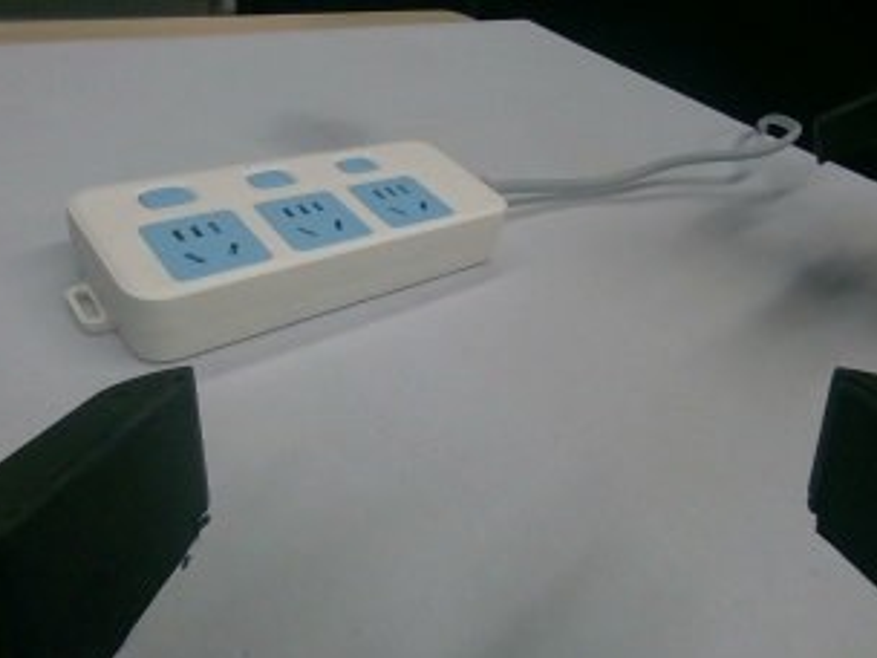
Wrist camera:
**Question:** If I pad the canvas so the power strip ends up centred, which side needs no padding, left or right?
**Answer:** right

**Question:** Should the camera swing left or right to carry the power strip away from the centre of the view?
**Answer:** right

